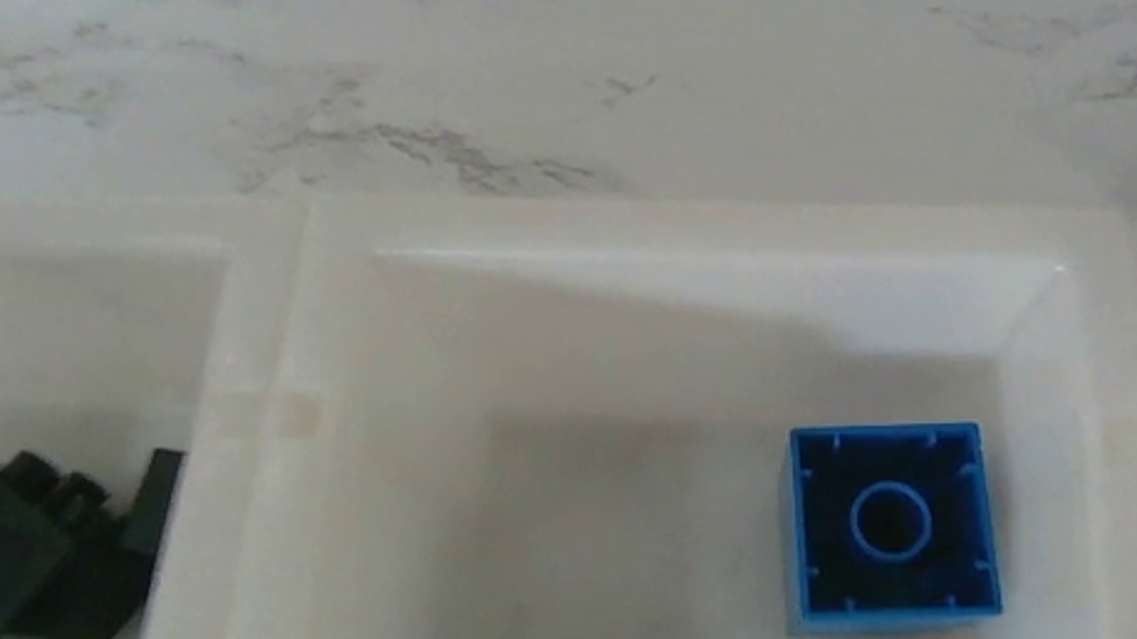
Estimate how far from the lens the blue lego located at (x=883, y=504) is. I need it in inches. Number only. 6.5
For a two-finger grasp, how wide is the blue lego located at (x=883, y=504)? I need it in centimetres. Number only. 3.3
